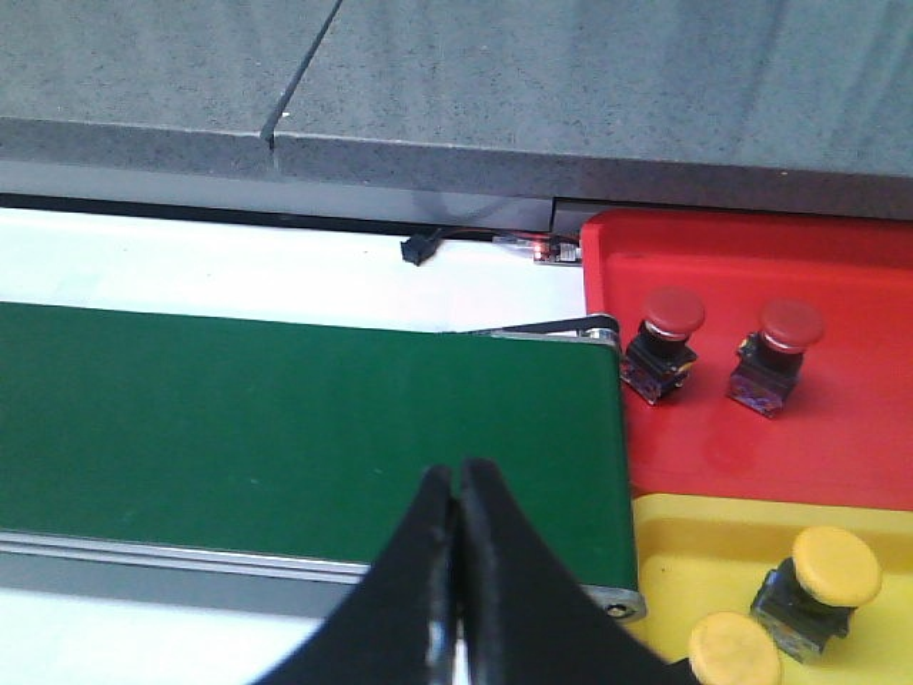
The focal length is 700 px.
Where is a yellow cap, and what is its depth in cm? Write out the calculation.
Pixel: (838, 570)
Opposite edges: (795, 567), (879, 567)
Size in pixels = 879 - 795 = 84 px
Actual size ≈ 3.7 cm
Distance from the camera = focal length · actual size / size in pixels = 700 · 3.7 / 84 = 30.8 cm
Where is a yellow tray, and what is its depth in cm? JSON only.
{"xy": [708, 550], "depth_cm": 39.6}
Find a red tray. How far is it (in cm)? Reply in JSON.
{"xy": [838, 448], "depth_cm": 45.0}
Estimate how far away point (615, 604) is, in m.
0.321
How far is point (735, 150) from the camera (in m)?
0.519
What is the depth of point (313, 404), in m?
0.391
